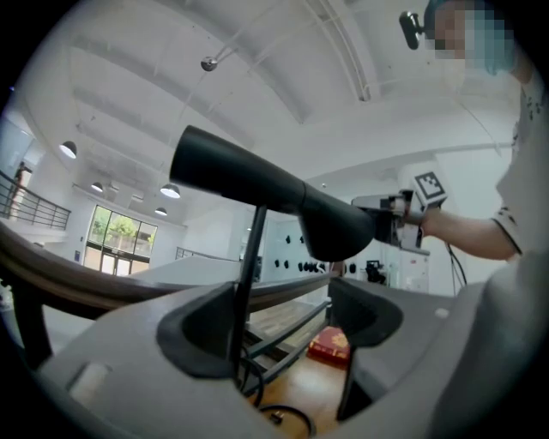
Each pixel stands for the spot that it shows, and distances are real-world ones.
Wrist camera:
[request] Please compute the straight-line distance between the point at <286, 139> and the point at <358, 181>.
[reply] 2.29 meters
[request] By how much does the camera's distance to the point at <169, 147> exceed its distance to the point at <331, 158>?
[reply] 1.23 meters
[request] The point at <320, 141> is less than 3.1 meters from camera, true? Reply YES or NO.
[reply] YES
